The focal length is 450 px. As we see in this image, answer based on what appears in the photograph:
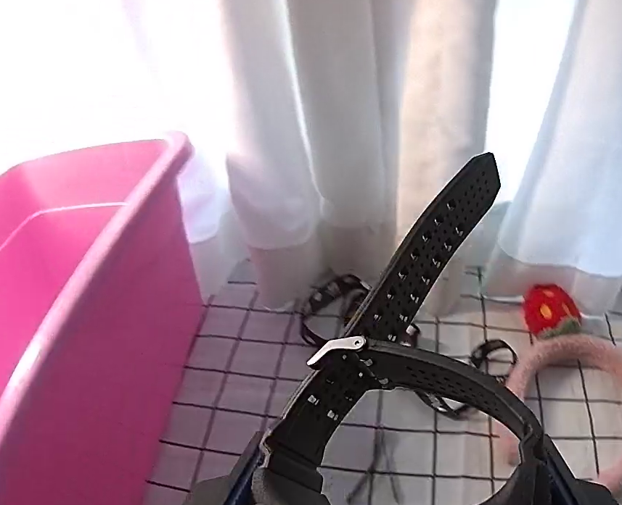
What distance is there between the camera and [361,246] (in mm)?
443

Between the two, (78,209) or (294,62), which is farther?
(78,209)

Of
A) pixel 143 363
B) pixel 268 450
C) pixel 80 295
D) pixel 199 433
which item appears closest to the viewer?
pixel 268 450

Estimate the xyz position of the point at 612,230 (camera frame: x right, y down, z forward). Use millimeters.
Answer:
(248, -28, 312)

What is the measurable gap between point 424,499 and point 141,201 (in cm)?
29.1

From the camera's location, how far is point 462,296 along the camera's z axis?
437mm

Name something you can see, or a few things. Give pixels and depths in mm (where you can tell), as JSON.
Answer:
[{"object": "pink bin", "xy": [3, 348]}, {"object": "dark hair clip", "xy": [377, 465], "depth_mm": 313}]

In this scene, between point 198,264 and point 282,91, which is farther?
point 198,264

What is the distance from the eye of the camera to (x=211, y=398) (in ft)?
1.241

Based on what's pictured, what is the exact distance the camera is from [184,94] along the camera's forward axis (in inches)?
13.96

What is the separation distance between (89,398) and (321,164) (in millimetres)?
266

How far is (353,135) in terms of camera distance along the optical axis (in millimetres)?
368

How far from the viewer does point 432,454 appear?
31.3cm

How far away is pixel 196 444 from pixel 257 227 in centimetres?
19.9

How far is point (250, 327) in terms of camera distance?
0.438 meters

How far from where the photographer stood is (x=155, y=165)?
12.45 inches

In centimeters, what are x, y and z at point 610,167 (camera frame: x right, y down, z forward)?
(21.6, -7.2, 27.3)

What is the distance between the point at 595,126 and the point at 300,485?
30.0cm
